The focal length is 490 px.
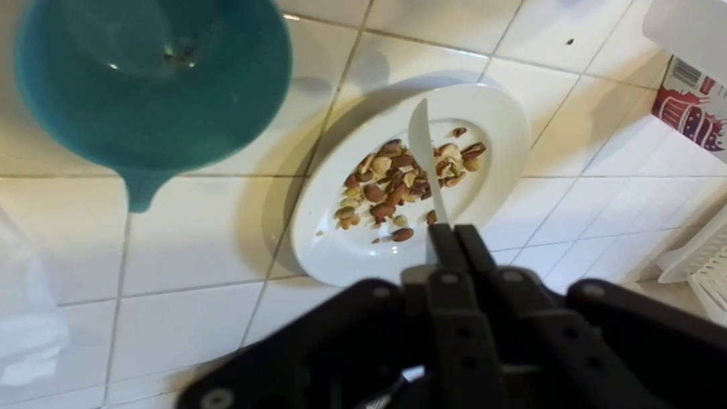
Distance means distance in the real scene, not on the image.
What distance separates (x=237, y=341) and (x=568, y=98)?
0.38 meters

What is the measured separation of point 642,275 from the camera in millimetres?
956

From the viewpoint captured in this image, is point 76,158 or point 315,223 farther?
point 315,223

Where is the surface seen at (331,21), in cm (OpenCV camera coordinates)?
(-1.8, -10.3, 27.4)

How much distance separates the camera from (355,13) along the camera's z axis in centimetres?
27.7

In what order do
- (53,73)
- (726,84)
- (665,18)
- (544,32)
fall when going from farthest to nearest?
(544,32), (665,18), (726,84), (53,73)

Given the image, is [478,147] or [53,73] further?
[478,147]

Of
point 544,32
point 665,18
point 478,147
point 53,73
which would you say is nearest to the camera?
point 53,73

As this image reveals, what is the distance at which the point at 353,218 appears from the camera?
1.270 feet

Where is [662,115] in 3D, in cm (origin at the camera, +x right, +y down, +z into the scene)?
(30.7, -9.2, 50.2)

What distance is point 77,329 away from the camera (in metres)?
0.36

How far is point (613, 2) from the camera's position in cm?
36.8

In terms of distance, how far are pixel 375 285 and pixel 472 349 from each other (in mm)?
34

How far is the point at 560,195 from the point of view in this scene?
558 millimetres

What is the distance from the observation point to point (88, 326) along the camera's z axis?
1.178ft

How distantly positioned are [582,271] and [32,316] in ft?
2.41

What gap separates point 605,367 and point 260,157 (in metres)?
0.27

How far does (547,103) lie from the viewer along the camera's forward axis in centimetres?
42.1

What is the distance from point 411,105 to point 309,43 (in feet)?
0.26

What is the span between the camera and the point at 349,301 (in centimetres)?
11.6

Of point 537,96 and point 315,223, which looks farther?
point 537,96

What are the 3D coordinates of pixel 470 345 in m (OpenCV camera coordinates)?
(0.020, 0.027, 0.093)

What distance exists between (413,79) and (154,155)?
7.20 inches
